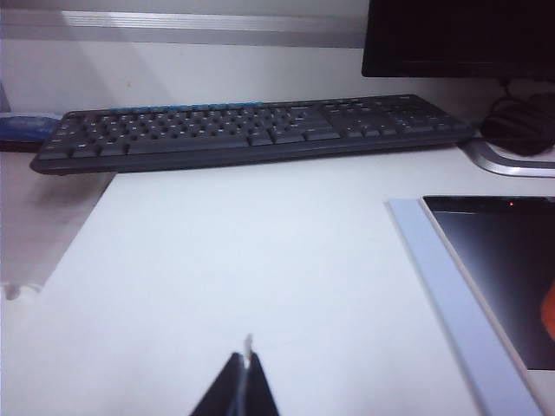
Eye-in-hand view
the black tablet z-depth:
29 centimeters
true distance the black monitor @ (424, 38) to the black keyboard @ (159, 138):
27 centimeters
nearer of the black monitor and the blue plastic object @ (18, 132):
The black monitor
